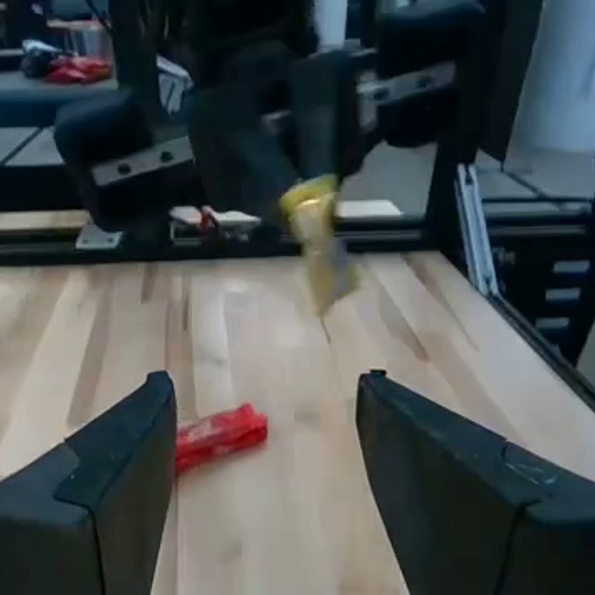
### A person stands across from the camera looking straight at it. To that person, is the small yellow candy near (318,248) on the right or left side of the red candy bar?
Left

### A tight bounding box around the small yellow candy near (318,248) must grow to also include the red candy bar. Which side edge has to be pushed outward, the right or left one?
Left

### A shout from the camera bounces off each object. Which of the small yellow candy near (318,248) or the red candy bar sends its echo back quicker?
The small yellow candy

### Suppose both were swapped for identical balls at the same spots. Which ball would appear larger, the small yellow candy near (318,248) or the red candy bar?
The small yellow candy

